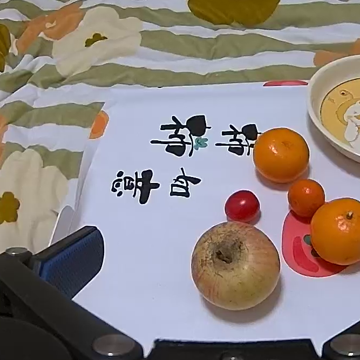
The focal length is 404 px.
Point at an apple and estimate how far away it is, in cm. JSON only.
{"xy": [235, 265], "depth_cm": 29.9}
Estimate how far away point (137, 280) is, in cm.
35.4
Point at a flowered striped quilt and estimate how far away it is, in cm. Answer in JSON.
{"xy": [142, 32], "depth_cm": 99.0}
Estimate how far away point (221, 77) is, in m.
0.881
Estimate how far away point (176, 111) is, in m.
0.521
